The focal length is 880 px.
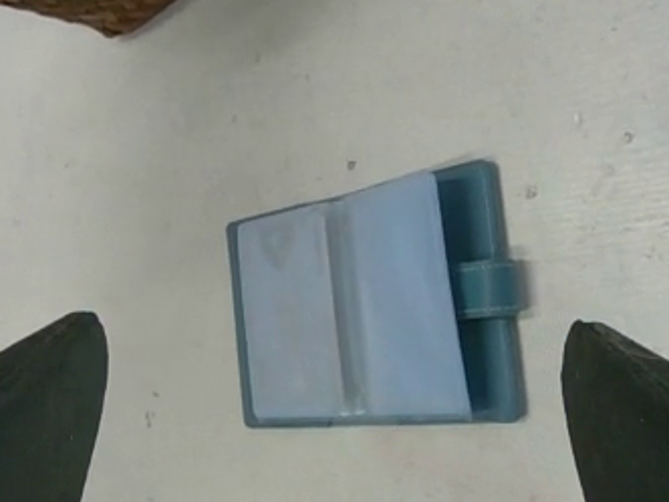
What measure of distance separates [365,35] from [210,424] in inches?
8.52

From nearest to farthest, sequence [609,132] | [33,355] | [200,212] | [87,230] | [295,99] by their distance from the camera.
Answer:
[33,355] < [609,132] < [295,99] < [200,212] < [87,230]

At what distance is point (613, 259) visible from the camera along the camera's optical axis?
0.317 m

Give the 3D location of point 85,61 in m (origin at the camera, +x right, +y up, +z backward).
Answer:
(-0.156, 0.120, -0.551)

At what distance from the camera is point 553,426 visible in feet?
1.089

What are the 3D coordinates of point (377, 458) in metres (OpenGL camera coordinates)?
(0.019, -0.091, -0.389)

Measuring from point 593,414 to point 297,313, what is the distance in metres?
0.285

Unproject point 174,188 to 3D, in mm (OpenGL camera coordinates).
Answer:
(-89, 35, -488)

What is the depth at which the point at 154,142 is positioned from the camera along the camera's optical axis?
50.2 cm

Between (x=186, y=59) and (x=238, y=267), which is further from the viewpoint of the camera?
(x=186, y=59)

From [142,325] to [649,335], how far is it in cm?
29.8

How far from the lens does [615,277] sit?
0.316 meters

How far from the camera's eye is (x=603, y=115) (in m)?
0.320

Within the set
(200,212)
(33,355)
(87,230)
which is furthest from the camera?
(87,230)

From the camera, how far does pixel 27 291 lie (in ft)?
1.944

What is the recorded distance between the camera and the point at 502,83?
1.147ft

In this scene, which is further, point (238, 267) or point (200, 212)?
point (200, 212)

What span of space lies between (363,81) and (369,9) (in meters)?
0.033

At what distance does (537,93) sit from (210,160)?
195mm

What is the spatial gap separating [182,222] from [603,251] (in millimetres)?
246

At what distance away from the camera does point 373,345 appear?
0.375 m

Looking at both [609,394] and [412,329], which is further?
[412,329]

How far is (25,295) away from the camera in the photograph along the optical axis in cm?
59.2
